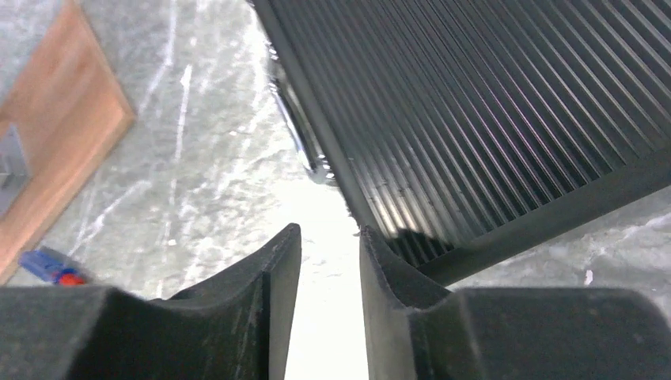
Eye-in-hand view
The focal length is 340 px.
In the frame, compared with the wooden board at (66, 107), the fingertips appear lower.
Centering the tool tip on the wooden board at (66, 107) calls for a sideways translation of 33cm left.
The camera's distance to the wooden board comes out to 41cm.
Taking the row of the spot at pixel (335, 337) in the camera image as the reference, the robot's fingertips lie above it.
